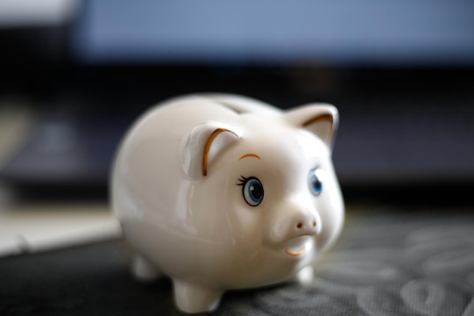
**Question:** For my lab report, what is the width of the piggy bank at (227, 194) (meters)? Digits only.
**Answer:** 0.082

